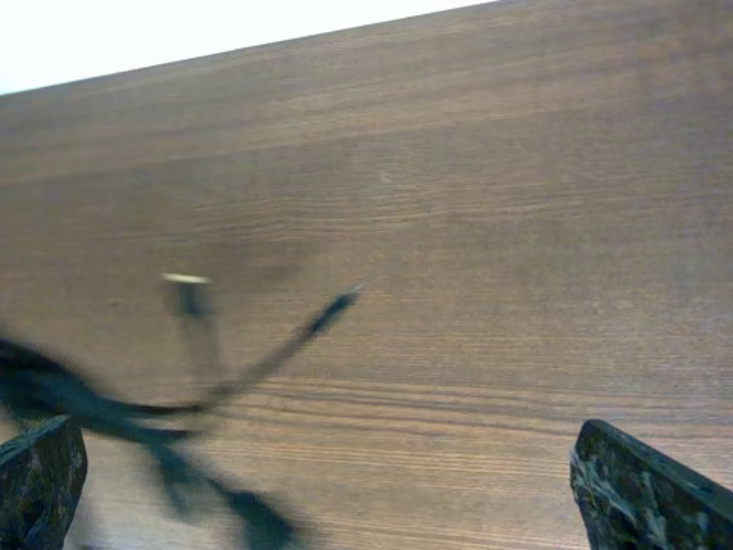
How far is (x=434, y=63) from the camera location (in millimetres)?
498

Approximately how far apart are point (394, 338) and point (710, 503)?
1.111 ft

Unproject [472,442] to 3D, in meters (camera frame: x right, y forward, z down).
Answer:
(0.076, 0.365, 0.121)

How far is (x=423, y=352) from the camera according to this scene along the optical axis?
0.395m

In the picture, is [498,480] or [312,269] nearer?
[498,480]

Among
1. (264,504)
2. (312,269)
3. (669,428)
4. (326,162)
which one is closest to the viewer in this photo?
(669,428)

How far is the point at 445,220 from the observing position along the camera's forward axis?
1.421ft

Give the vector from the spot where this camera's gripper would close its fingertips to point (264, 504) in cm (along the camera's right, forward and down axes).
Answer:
(-7.1, 28.1, 14.2)

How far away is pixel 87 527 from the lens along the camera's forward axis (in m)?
0.395

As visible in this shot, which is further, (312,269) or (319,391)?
(312,269)

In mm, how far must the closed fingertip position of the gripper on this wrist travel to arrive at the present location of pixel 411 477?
294

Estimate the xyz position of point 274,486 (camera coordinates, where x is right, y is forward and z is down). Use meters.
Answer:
(-0.072, 0.379, 0.164)

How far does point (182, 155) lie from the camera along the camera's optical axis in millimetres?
523

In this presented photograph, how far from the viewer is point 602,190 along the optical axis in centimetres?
41.5

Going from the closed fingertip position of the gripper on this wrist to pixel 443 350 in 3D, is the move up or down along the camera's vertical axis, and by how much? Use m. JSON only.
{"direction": "down", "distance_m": 0.024}

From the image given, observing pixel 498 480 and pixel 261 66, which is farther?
pixel 261 66

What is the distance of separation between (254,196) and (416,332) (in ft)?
0.693

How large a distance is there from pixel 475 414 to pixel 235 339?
0.686 feet

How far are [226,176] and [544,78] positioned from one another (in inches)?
12.53

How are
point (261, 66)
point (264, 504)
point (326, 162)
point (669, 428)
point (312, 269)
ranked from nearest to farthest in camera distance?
point (669, 428) < point (264, 504) < point (312, 269) < point (326, 162) < point (261, 66)

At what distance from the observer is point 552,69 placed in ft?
1.533

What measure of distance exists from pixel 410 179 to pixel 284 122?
15.3 cm

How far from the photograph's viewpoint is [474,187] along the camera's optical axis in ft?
1.442

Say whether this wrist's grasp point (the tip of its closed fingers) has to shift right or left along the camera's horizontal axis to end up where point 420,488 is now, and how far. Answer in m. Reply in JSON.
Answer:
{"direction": "right", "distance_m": 0.046}

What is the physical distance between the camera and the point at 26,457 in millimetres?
74

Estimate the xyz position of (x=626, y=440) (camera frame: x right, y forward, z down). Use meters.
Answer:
(0.043, 0.086, 0.028)

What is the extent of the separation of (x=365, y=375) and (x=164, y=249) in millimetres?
243
